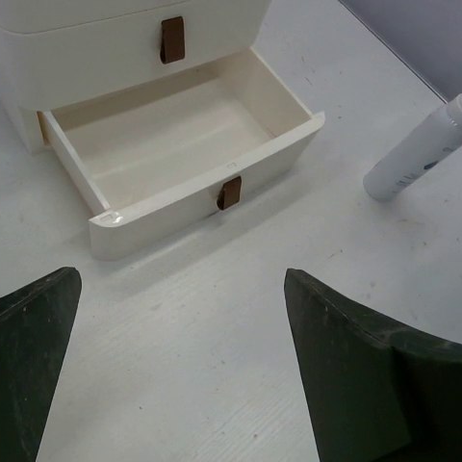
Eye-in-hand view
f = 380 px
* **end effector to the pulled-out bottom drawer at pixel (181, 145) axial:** 27.2 centimeters
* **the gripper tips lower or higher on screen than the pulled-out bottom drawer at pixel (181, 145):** lower
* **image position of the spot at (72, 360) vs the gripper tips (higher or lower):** lower
